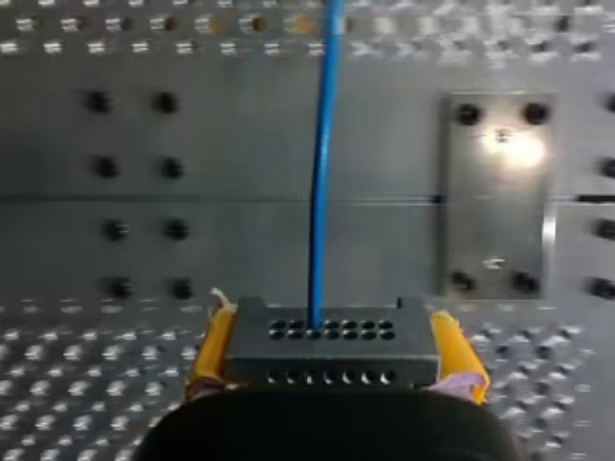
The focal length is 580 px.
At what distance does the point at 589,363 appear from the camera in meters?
0.295

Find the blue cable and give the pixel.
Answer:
(321,173)

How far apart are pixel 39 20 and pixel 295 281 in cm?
16.7

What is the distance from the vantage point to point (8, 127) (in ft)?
0.911

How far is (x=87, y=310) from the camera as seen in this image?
296 millimetres

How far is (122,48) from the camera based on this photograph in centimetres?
26.9

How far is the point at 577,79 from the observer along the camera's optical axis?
268mm

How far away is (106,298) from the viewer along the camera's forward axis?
0.294 meters

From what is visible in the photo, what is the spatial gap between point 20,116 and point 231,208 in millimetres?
106

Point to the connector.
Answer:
[333, 344]

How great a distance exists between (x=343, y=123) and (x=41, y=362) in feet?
0.643

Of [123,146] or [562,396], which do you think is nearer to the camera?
[123,146]

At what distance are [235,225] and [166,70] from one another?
7.8 centimetres

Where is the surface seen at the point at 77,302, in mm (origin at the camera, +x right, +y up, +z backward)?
(-116, -36, -295)

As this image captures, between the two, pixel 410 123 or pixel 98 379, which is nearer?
pixel 410 123

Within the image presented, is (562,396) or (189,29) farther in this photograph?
(562,396)

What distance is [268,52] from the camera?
10.56 inches

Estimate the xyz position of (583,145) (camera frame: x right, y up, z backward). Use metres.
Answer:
(0.131, 0.041, -0.274)

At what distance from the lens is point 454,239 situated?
281 mm
